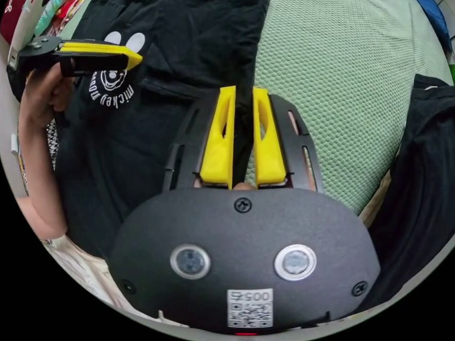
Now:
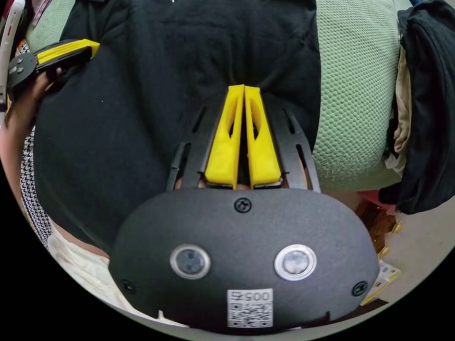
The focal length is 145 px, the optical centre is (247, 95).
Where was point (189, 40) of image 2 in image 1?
[126, 166]
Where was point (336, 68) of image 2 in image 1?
hidden
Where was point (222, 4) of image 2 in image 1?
[148, 126]
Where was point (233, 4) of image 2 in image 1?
[158, 128]
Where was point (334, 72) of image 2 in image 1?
hidden
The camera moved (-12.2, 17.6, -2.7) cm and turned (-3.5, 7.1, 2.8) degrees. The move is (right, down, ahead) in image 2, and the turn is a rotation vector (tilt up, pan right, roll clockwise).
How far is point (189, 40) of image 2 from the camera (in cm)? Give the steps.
Match in image 1: (126, 166)
Lens distortion: too large to triangulate
Estimated depth ≈ 16.7 cm
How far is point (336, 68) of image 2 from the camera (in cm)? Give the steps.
Match in image 1: hidden, so can't triangulate
Estimated depth ≈ 18.9 cm
